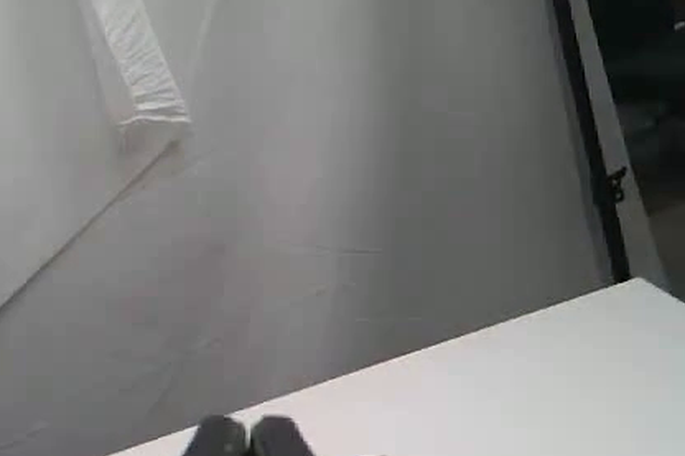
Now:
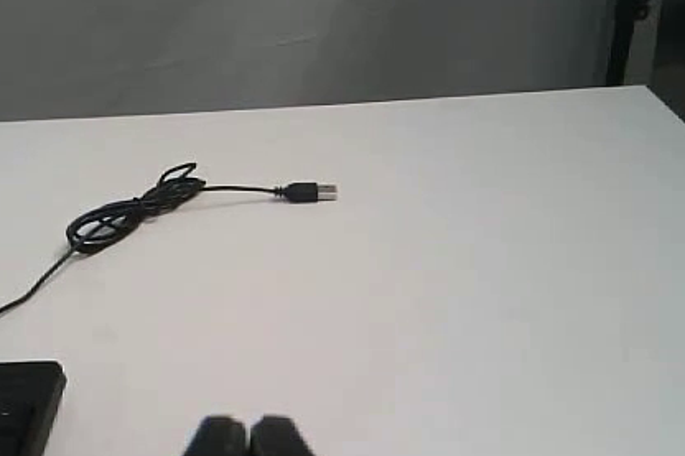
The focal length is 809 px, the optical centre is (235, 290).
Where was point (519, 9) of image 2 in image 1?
[506, 220]
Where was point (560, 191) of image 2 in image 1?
[596, 408]
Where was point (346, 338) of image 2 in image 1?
out of view
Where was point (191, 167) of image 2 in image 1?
out of view
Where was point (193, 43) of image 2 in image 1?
[224, 328]
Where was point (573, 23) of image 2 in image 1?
[560, 219]
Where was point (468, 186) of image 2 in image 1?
[509, 424]
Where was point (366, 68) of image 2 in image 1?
[385, 306]
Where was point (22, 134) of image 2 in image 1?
out of view
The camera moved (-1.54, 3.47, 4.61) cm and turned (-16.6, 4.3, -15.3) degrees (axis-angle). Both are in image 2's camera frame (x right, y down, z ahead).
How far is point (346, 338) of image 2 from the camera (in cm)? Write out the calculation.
Match in image 1: out of view, so can't triangulate
Estimated depth: about 38.9 cm
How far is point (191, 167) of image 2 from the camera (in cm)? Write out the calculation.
Match in image 1: out of view, so can't triangulate
Estimated depth: about 54.8 cm
